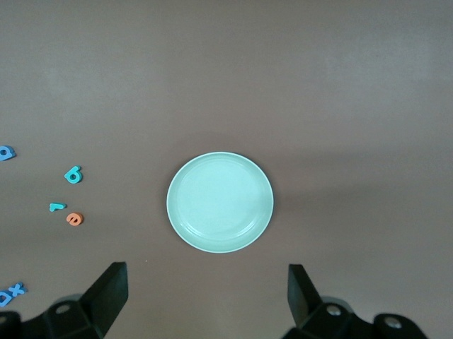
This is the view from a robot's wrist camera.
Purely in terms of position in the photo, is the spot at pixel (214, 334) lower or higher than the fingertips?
lower
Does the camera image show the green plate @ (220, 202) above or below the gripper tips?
above
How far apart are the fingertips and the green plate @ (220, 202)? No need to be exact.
14 inches
